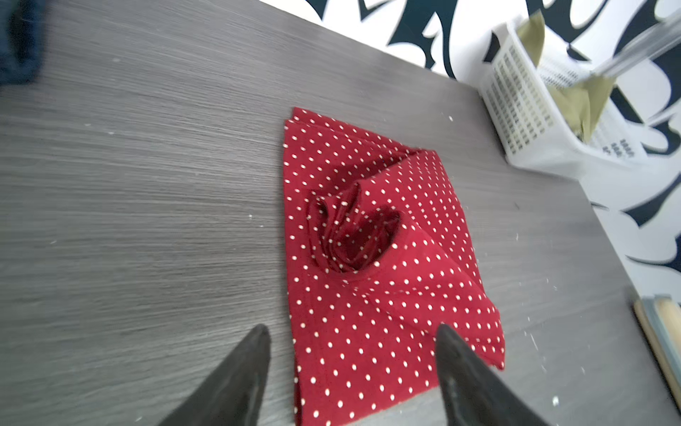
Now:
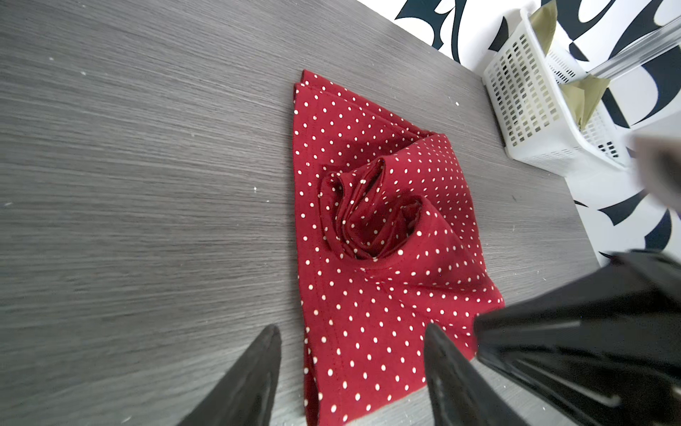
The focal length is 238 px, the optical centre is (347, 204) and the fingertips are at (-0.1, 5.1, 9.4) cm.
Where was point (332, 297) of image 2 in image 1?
[319, 311]
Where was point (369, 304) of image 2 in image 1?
[356, 316]
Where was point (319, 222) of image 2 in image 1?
[308, 242]
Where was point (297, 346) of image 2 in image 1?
[288, 357]
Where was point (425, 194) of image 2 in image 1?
[408, 209]
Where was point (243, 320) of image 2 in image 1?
[239, 333]
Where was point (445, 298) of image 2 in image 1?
[431, 308]
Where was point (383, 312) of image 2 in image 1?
[370, 324]
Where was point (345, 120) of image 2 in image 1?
[332, 148]
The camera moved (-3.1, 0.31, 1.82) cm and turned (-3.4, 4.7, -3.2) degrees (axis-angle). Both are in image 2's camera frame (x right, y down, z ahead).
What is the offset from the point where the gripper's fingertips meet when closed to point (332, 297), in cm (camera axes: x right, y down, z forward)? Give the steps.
Match in image 1: (319, 311)
Lens distortion: small
Without the rotation = (319, 311) rotated by (3.4, -4.7, 3.2) degrees = (294, 294)
Shift in x = 294 − 332 = -38 px
Pixels from centre = 294 − 347 = -53 px
Depth = (focal length × move right − pixels from centre × move ahead) / shift = (238 × (-3.1) − (-53) × 1.82) / (-38) = (-737.8 − (-96.46)) / (-38) = -641.34 / (-38) = 16.9 cm
Right of the camera ≈ -1.1 cm
Down from the camera ≈ 6.2 cm
Offset = (right, down, depth) − fingertips = (-1.1, 6.2, 16.9) − (-0.1, 5.1, 9.4) = (-1.0, 1.1, 7.5) cm
Between the fingers? no
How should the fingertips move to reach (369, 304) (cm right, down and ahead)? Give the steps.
Match in image 1: (356, 316)
Lens distortion: small
Without the rotation = (356, 316) rotated by (3.4, -4.7, 3.2) degrees = (331, 299)
Shift in x = 331 − 369 = -38 px
Pixels from centre = 331 − 347 = -16 px
Depth = (focal length × move right − pixels from centre × move ahead) / shift = (238 × (-3.1) − (-16) × 1.82) / (-38) = (-737.8 − (-29.12)) / (-38) = -708.68 / (-38) = 18.6 cm
Right of the camera ≈ 1.7 cm
Down from the camera ≈ 7.3 cm
Offset = (right, down, depth) − fingertips = (1.7, 7.3, 18.6) − (-0.1, 5.1, 9.4) = (1.8, 2.2, 9.2) cm
Between the fingers? no
